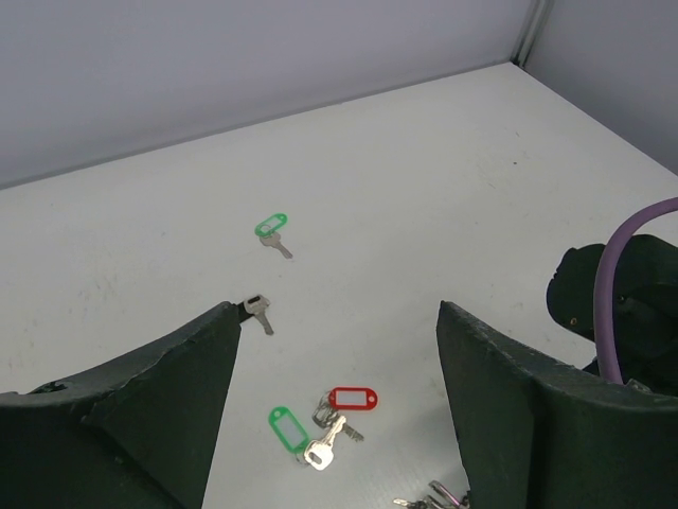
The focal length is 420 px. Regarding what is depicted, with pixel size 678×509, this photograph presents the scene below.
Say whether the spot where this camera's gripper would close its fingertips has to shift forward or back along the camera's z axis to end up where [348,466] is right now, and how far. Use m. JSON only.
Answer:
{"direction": "forward", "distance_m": 0.227}

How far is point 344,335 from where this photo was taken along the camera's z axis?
457 mm

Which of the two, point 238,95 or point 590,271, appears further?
point 238,95

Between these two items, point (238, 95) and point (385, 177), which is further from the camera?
point (238, 95)

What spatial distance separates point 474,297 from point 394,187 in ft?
0.671

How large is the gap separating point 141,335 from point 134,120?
35.1 centimetres

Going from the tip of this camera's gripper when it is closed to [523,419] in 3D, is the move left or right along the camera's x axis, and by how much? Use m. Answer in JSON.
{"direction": "right", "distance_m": 0.036}

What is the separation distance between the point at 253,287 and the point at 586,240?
445mm

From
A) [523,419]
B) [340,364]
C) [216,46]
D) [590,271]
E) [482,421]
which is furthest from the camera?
[216,46]

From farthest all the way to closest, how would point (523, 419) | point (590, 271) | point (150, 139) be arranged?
point (150, 139) → point (590, 271) → point (523, 419)

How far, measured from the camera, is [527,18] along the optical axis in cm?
83.4

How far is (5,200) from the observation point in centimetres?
56.3

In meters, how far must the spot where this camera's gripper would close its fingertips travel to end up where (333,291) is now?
0.344

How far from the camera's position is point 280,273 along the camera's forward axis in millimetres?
506

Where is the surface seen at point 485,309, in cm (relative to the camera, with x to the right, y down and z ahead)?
(17.1, 5.9, 48.5)

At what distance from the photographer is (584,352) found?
45.4cm

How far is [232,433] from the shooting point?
39.0 centimetres

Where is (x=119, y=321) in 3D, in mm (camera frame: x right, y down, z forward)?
(-244, 70, 457)

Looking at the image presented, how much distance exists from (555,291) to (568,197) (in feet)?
1.357

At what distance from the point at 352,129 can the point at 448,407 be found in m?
0.466

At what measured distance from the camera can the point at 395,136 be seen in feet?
2.247

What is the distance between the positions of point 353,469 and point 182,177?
1.491 ft

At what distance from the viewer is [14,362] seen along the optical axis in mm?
424

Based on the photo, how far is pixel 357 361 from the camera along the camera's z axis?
0.440 m

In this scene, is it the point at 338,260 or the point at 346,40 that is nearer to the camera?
the point at 338,260

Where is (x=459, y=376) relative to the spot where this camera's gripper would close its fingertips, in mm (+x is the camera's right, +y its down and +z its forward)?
(35, 16, -29)

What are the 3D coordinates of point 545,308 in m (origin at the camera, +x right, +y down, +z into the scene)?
(0.243, 0.058, 0.488)
